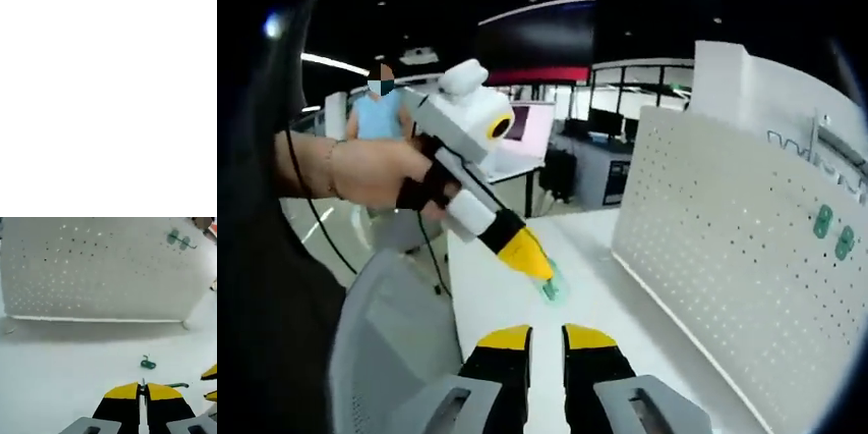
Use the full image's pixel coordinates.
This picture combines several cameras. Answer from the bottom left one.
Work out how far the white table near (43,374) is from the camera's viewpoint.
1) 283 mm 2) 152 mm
1)

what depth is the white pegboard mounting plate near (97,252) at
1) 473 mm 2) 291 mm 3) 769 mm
2)

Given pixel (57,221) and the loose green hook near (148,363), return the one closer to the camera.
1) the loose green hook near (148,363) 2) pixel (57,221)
2)

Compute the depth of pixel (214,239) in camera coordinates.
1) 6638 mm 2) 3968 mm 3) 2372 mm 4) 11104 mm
3)

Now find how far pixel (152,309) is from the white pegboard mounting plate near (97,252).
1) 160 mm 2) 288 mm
2)

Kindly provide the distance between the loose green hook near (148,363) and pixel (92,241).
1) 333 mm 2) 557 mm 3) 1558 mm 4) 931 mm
1)

